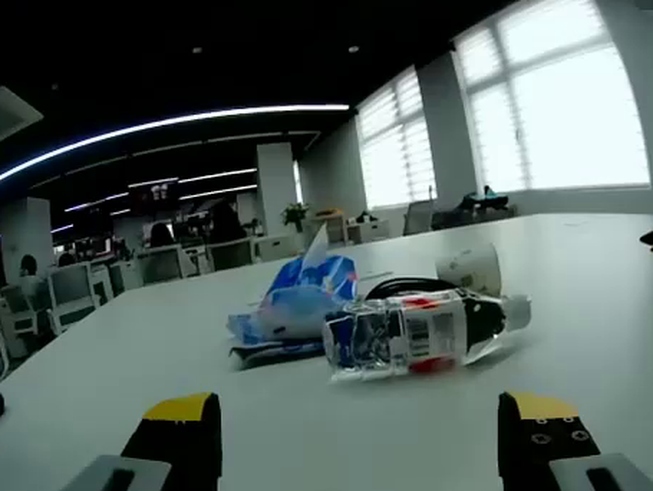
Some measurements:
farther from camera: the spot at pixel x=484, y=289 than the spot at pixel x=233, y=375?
Yes

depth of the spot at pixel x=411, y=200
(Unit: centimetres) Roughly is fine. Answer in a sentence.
Along the camera's viewing axis, the spot at pixel x=411, y=200 is 377 cm out.

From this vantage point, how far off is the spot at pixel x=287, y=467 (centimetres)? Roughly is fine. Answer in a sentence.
From the lens, the spot at pixel x=287, y=467 is about 14 cm away.

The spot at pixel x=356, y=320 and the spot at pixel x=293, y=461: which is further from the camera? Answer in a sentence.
Between the spot at pixel x=356, y=320 and the spot at pixel x=293, y=461, the object deeper in the scene is the spot at pixel x=356, y=320.

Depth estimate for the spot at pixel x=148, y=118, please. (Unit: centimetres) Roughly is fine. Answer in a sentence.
From the viewpoint of this photo, the spot at pixel x=148, y=118 is 346 cm away.

